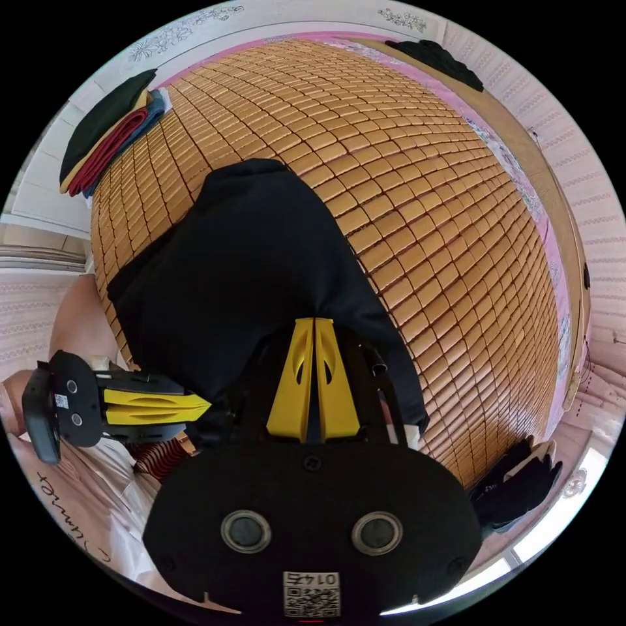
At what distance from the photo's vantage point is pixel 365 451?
4.6cm

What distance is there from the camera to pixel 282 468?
0.138 feet

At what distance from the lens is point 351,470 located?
41 millimetres
